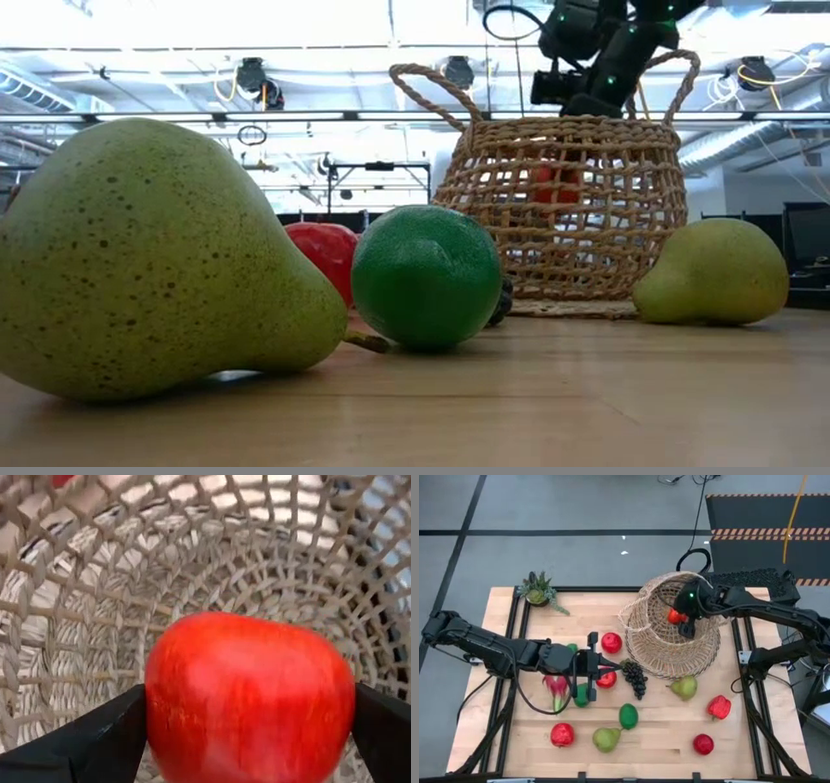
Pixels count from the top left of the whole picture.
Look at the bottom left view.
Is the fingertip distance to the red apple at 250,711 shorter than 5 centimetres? yes
